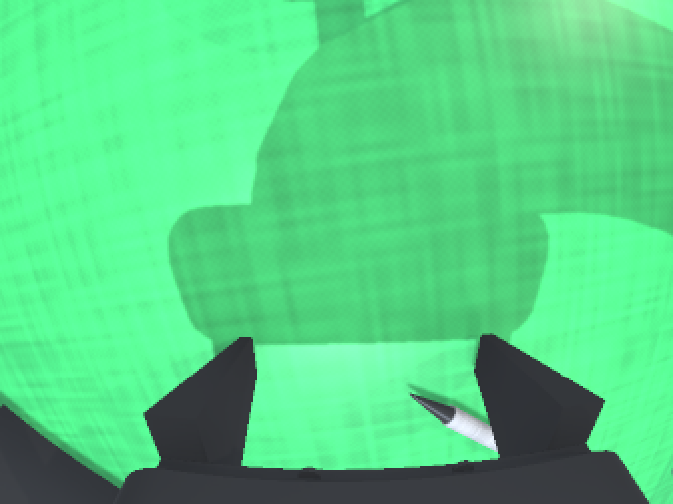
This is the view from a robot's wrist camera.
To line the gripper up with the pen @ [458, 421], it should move 1.5 inches right and 1.1 inches down.
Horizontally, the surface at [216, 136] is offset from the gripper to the left.
